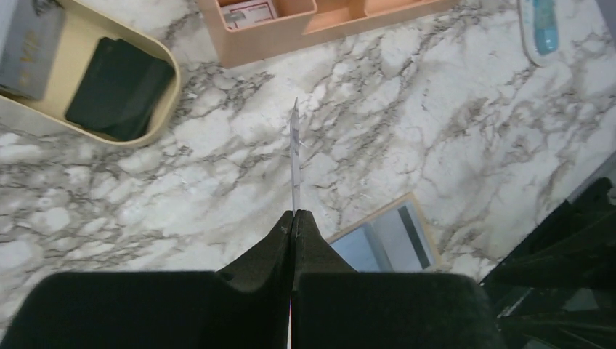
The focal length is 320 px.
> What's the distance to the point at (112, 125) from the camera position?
29.0 centimetres
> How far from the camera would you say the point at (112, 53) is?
29.0 centimetres
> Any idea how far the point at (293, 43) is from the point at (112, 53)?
17.6 centimetres
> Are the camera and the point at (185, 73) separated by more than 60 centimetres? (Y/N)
N
